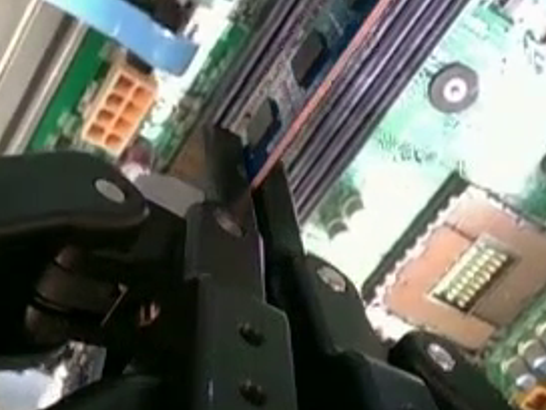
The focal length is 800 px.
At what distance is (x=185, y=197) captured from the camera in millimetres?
130

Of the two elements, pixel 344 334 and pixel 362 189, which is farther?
pixel 362 189

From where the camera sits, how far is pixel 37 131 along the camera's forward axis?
0.182 metres

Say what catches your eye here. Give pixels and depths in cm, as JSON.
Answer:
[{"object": "ram", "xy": [338, 25], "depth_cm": 14.8}]

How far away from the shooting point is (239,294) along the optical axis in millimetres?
101

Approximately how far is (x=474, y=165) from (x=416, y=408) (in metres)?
0.117

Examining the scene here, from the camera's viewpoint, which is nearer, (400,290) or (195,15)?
(195,15)

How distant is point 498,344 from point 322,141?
0.088 metres

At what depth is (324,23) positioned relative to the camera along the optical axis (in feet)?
0.501

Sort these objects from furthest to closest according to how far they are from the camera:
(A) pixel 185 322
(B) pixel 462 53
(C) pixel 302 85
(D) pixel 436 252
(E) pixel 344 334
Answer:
1. (D) pixel 436 252
2. (B) pixel 462 53
3. (C) pixel 302 85
4. (E) pixel 344 334
5. (A) pixel 185 322

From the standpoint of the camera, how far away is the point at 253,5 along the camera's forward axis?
17.2 centimetres

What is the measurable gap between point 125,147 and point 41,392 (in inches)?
3.74

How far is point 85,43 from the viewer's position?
17.5 cm

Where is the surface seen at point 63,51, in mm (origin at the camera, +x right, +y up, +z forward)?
(-49, 36, 183)

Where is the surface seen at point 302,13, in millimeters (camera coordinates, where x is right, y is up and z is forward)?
(6, 41, 170)

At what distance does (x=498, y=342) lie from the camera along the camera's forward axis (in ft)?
0.758

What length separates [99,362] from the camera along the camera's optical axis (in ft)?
0.366

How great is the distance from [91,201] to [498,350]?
161 mm
